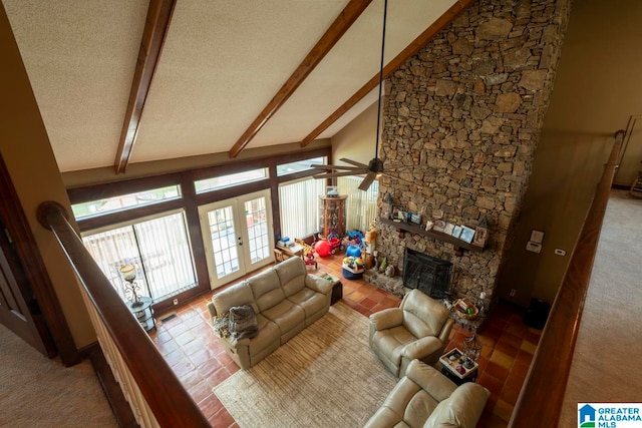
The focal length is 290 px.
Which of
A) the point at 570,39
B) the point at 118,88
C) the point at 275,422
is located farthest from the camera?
the point at 570,39

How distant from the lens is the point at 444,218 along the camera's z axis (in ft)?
17.0

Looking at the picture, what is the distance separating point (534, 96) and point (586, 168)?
1531 mm

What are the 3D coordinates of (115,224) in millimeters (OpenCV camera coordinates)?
(-3176, 155, 4539)

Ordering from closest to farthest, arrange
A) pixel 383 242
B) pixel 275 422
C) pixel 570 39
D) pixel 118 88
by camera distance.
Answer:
pixel 118 88 → pixel 275 422 → pixel 570 39 → pixel 383 242

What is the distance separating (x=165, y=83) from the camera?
10.4ft

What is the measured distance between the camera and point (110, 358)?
1422mm

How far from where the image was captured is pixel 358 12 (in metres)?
3.14

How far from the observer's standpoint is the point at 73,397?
5.02 ft

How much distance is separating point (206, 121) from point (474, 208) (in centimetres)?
442

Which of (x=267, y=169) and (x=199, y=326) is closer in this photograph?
(x=199, y=326)

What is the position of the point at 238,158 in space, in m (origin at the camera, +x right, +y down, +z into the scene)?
(-1.65, -1.10, 5.83)

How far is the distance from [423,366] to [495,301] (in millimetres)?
2839

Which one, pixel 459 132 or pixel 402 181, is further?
pixel 402 181

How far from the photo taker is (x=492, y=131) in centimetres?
438

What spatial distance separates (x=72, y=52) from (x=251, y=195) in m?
4.02

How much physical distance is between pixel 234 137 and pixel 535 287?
602 centimetres

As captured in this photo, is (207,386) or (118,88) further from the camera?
(207,386)

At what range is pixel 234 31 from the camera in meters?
2.88

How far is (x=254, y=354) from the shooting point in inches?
166

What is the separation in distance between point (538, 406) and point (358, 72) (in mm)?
4856

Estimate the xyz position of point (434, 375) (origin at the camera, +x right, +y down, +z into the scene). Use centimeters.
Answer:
(132, 187, 340)

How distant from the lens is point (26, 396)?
1.49 meters
